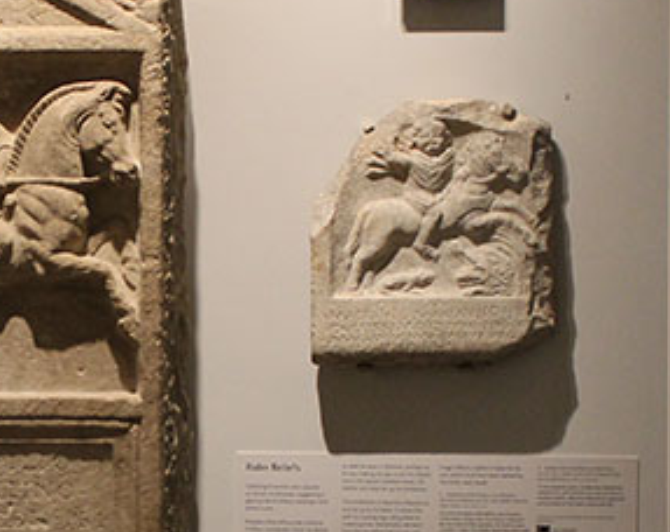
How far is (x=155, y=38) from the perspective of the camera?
3.62 m

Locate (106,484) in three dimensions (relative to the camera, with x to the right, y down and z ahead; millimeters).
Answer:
(-474, 452, 3532)

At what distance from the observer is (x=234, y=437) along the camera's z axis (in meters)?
3.78

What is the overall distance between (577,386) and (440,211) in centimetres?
49

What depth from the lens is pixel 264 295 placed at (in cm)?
380

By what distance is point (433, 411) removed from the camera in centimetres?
377

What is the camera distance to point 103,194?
3.66 m

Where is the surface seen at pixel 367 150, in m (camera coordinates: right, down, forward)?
(0.07, -0.25, 3.76)

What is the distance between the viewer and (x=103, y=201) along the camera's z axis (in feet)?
12.0

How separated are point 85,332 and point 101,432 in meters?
0.25

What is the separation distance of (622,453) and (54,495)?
4.04ft

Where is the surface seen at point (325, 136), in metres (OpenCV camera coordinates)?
(-0.02, -0.28, 3.82)

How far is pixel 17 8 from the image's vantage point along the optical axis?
3650 millimetres

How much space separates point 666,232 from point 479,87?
516mm

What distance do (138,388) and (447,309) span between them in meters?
0.68

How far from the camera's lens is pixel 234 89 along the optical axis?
3830 millimetres

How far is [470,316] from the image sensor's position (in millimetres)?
3690

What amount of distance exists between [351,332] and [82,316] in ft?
1.90
